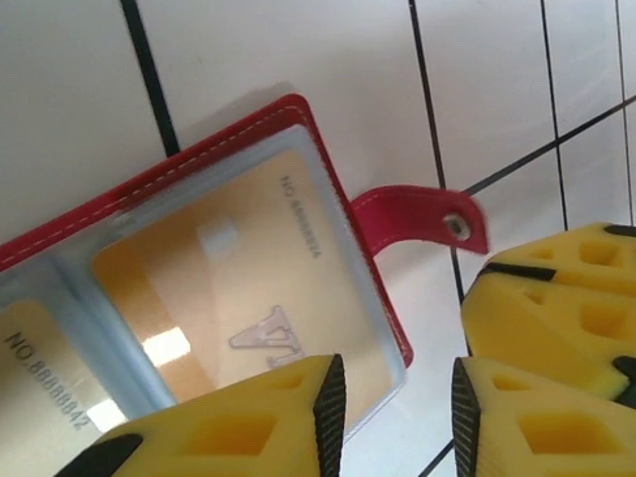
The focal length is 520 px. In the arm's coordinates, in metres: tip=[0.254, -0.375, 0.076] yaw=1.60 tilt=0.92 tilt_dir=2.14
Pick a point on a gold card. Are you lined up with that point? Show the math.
Gold card: at (231, 282)
Spot straight below the gripper: (240, 323)
Gap right in the image ≈ -0.002 m
Gap up in the image ≈ 0.011 m
Image right, in the arm's axes = (cos(yaw), sin(yaw)) = (cos(1.60), sin(1.60)) = (-0.029, 1.000)
Image up, in the arm's axes = (-sin(yaw), cos(yaw)) = (-1.000, -0.029)
Move = gap right * image right + gap up * image up = -0.002 * (-0.029, 1.000) + 0.011 * (-1.000, -0.029) = (-0.011, -0.002) m
Target = tip + move = (0.254, -0.375) + (-0.011, -0.002) = (0.243, -0.377) m
Distance to move = sqrt((-0.011)^2 + (-0.002)^2) = 0.011 m
Lined up (within 0.02 m)? 0.011 < 0.02, so yes
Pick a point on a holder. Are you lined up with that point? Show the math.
Holder: at (200, 170)
Spot straight below the gripper: (240, 323)
Gap right in the image ≈ -0.007 m
Gap up in the image ≈ 0.038 m
Image right, in the arm's axes = (cos(yaw), sin(yaw)) = (cos(1.60), sin(1.60)) = (-0.029, 1.000)
Image up, in the arm's axes = (-sin(yaw), cos(yaw)) = (-1.000, -0.029)
Move = gap right * image right + gap up * image up = -0.007 * (-0.029, 1.000) + 0.038 * (-1.000, -0.029) = (-0.038, -0.008) m
Target = tip + move = (0.254, -0.375) + (-0.038, -0.008) = (0.216, -0.383) m
Distance to move = sqrt((-0.038)^2 + (-0.008)^2) = 0.039 m
Lined up (within 0.02 m)? 0.039 >= 0.02, so no
